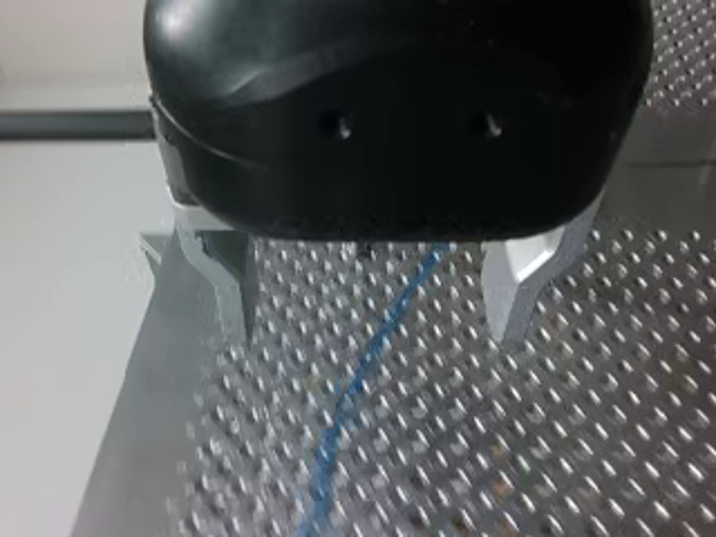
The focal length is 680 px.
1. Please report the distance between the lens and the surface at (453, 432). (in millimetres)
354mm.
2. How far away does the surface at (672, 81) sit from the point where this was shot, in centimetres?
55cm.
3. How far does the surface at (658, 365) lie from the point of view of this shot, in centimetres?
38cm.
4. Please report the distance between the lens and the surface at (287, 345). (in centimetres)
40cm.
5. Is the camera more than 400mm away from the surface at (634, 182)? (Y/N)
Y.
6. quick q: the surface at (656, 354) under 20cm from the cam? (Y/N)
N.
